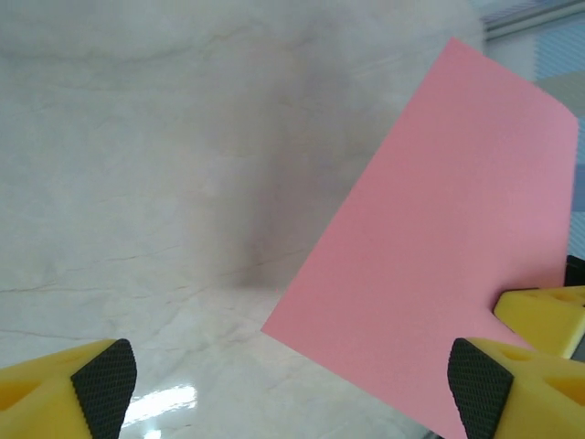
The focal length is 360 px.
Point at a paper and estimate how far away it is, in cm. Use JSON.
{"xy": [439, 248], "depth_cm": 18.9}
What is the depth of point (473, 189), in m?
0.187
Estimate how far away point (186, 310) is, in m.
0.224
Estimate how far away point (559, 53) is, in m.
0.686
